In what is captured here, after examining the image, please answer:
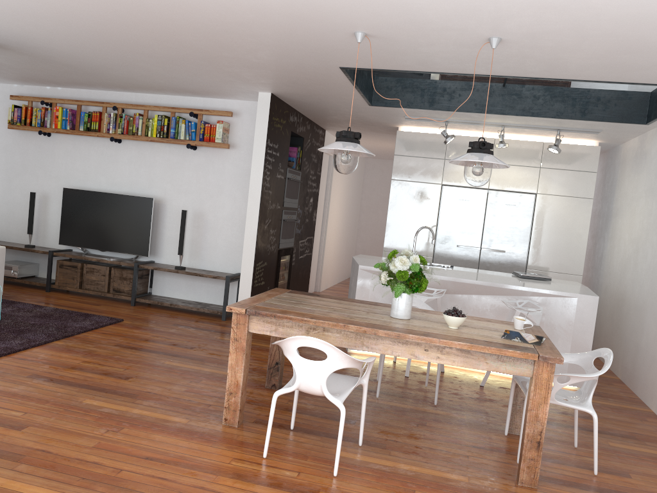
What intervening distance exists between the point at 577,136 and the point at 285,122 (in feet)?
11.0

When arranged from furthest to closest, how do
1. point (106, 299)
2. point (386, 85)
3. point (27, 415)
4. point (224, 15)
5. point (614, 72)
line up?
point (106, 299), point (386, 85), point (614, 72), point (224, 15), point (27, 415)

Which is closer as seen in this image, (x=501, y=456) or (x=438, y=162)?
(x=501, y=456)

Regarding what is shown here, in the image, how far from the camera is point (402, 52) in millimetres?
3952

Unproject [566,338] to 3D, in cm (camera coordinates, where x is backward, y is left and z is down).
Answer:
(-502, -210, 81)

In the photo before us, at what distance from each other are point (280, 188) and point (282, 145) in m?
0.50

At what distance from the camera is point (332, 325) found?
3242 mm

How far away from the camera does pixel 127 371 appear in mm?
4250

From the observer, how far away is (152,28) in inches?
159

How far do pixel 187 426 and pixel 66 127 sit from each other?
4985 mm

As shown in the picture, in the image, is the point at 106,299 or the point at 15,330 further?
the point at 106,299

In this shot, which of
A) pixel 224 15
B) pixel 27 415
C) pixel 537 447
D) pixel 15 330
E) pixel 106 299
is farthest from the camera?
pixel 106 299

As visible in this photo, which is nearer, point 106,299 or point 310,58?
point 310,58

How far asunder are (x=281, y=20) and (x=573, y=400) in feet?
9.73

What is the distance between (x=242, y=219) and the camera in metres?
6.66

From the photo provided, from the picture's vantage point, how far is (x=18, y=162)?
288 inches

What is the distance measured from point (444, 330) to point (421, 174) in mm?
4035

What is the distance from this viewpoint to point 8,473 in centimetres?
263

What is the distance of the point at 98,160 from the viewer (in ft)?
23.1

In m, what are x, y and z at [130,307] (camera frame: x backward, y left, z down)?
(-6.54, 2.27, 0.70)

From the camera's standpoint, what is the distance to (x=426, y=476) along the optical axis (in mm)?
3068

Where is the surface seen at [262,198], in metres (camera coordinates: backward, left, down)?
(-6.05, 0.71, -0.51)

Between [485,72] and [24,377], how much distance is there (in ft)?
12.9
